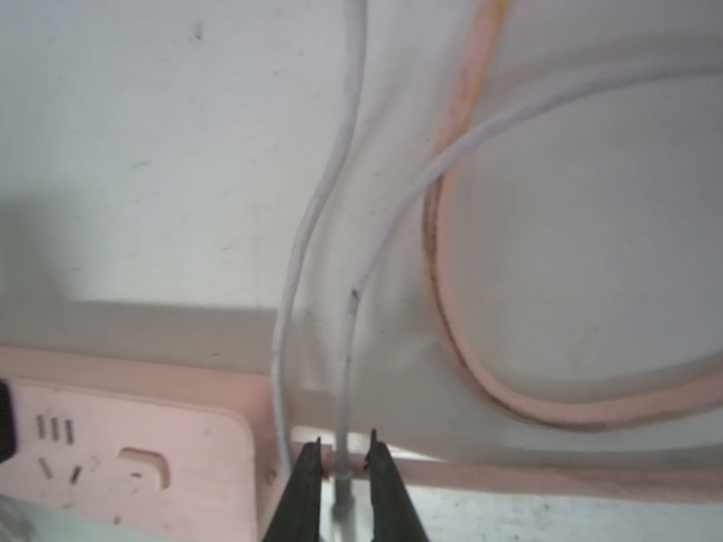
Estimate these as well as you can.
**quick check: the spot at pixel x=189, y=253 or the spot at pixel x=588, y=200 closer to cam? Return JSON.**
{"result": "spot at pixel x=588, y=200"}

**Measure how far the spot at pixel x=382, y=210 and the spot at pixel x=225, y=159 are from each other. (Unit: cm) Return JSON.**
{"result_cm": 6}

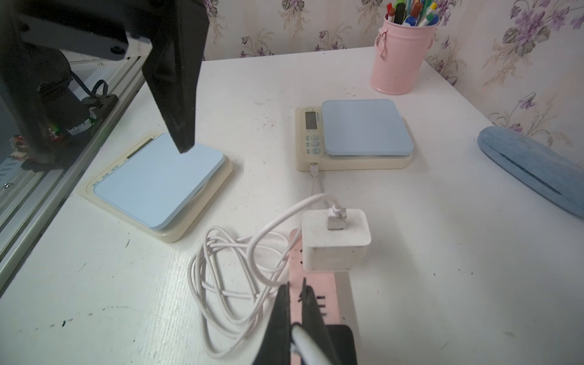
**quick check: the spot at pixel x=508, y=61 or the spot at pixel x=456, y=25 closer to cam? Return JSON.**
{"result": "spot at pixel x=508, y=61"}

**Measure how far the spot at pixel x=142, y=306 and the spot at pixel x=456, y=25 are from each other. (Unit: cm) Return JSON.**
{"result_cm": 73}

